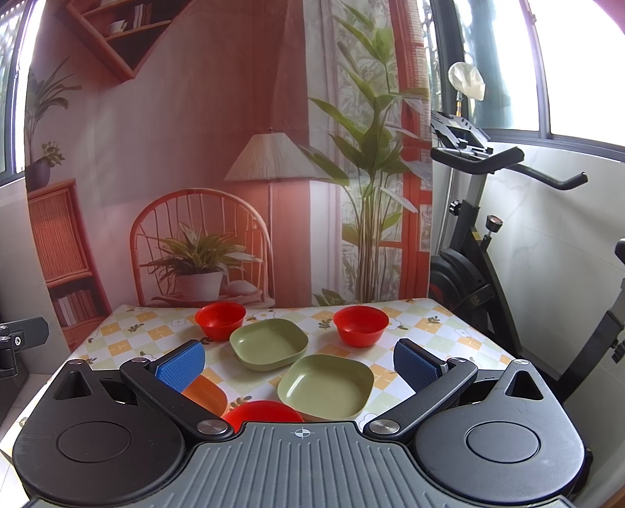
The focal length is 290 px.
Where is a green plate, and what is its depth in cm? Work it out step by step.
Pixel: (268, 344)
Edges: (235, 353), (305, 334)
Size in pixels = √((305 − 235)² + (353 − 334)²) = 73 px
Real size ≈ 15.0 cm
Distance from the camera = focal length × real size / size in pixels = 290 × 15.0 / 73 = 59.6 cm
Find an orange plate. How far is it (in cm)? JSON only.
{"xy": [202, 390], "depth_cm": 46.0}
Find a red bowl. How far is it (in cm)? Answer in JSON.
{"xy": [218, 316], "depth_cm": 69.1}
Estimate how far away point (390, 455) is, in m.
0.047
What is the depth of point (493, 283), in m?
0.749
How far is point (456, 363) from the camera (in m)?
0.086
